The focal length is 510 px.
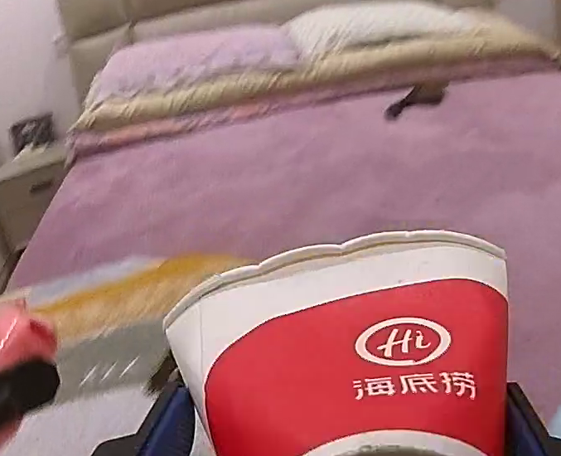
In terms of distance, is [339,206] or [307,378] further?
[339,206]

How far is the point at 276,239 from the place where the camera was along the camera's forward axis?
84.4 cm

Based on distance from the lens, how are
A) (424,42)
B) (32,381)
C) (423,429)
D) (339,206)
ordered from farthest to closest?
(424,42), (339,206), (32,381), (423,429)

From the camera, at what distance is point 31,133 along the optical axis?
7.132 ft

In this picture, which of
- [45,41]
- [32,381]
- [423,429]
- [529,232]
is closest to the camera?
[423,429]

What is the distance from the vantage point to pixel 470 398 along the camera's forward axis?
9.5 centimetres

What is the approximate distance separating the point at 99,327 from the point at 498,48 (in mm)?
1654

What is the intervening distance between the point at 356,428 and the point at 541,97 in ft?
5.003

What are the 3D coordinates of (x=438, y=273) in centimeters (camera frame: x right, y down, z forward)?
(3.8, 1.1, 12.0)

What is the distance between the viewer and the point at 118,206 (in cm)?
110.6

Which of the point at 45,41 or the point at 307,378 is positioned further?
the point at 45,41

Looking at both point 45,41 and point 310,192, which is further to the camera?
point 45,41

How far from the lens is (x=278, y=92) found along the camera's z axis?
60.25 inches

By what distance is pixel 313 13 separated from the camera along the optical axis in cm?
177.1

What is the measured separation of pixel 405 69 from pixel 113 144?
0.937m

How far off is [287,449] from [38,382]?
0.116 meters

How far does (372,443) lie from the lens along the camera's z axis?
0.286 feet

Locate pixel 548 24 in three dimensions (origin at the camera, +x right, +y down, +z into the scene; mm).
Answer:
(1355, -1101, 2264)

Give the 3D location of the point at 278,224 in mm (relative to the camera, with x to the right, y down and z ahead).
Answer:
(-4, -7, 890)

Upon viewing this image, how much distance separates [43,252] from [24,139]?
4.809ft

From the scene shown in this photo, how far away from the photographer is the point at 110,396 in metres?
0.312

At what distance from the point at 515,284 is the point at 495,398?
59.2 cm

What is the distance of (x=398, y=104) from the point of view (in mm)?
1383
